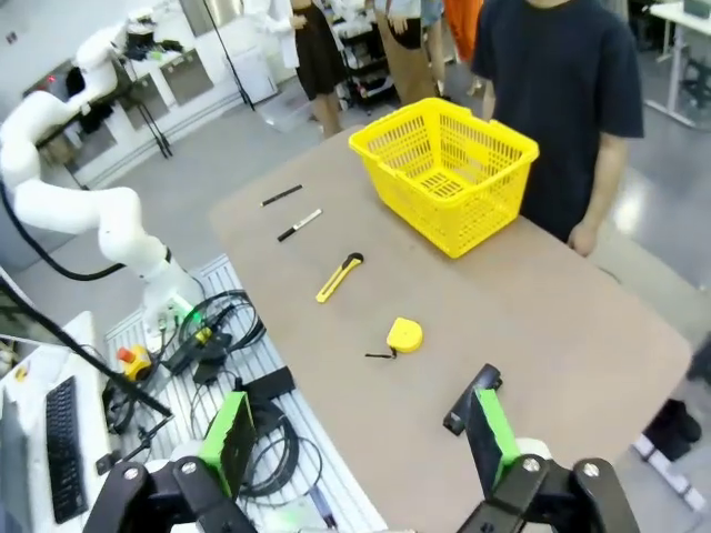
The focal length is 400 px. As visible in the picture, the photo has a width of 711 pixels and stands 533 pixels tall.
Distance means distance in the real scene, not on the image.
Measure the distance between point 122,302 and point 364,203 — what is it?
2.220 metres

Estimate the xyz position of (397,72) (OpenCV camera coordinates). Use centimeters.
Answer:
(24.1, -119.7, 216.5)

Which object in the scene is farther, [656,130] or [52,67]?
[52,67]

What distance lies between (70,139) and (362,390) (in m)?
4.226

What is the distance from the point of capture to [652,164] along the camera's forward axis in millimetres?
2100

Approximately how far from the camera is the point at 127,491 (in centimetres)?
8.0

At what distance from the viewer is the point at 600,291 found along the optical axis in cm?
67.2

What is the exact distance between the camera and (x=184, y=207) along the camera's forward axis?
3.042 meters

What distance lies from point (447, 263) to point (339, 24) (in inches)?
113.64

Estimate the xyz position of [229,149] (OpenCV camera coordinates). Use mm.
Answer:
(-1167, -1166, 3473)

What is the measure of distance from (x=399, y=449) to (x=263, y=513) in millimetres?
339

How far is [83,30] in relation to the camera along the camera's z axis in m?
2.714

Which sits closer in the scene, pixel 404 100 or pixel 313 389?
pixel 313 389

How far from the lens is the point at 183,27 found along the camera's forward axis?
10.778 feet

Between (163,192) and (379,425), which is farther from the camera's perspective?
(163,192)

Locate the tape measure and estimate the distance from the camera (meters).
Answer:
[406,334], 0.704 meters

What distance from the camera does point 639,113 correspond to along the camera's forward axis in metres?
0.646

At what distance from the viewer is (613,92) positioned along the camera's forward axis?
0.639 metres
